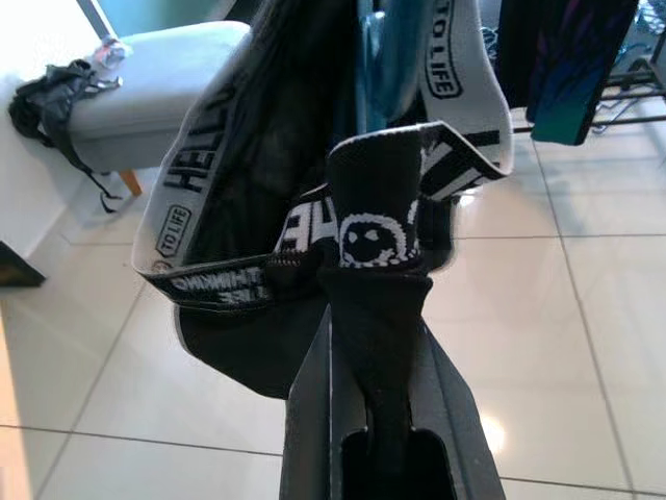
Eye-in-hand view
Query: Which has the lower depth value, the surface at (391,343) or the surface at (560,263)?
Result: The surface at (391,343).
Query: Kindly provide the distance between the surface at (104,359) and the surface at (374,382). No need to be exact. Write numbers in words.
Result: One thousand seventy-one millimetres.
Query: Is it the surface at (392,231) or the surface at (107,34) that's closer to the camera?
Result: The surface at (392,231).
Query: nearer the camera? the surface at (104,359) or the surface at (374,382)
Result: The surface at (374,382).
